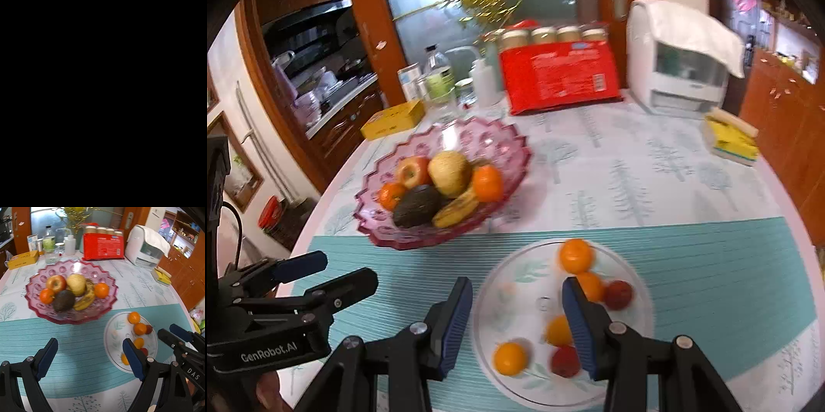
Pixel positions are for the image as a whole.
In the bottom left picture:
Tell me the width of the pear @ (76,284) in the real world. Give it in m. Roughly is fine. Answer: 0.06 m
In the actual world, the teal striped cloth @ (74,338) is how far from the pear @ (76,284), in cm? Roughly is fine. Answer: 15 cm
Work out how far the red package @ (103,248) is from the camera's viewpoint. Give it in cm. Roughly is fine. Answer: 44 cm
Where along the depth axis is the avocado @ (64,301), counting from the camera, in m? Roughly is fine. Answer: 0.24 m
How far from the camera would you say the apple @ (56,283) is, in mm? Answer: 268 mm
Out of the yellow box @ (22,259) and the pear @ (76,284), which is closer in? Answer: the pear
